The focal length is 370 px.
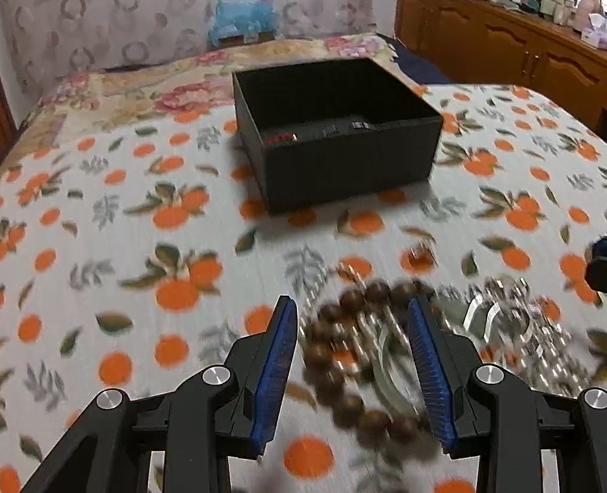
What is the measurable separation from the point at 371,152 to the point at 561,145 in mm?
252

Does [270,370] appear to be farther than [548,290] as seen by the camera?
No

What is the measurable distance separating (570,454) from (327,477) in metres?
0.11

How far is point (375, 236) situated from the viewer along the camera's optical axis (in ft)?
0.76

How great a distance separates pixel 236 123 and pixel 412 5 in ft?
6.91

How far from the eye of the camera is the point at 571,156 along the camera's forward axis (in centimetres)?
29.9

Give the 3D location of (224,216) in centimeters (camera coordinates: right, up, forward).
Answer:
(-5.4, 2.0, 24.7)

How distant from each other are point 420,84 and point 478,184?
0.99 m

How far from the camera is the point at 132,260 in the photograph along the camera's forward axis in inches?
8.73

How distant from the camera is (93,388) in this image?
16.3 cm

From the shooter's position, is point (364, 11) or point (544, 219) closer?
point (544, 219)

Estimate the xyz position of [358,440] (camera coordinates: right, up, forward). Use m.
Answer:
(0.022, -0.089, 0.149)

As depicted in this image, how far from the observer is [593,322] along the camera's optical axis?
0.18m

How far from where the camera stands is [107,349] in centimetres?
17.9

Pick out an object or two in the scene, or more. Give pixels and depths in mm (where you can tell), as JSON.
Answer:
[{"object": "brown wooden bead bracelet", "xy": [354, 345]}, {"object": "open black box", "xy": [336, 130]}, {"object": "red cord bracelet", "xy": [279, 136]}, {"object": "floral quilt", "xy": [163, 89], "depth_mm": 1099}]

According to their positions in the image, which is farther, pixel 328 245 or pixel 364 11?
pixel 364 11

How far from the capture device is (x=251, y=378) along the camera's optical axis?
0.08 m

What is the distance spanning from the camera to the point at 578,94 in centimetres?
100.3
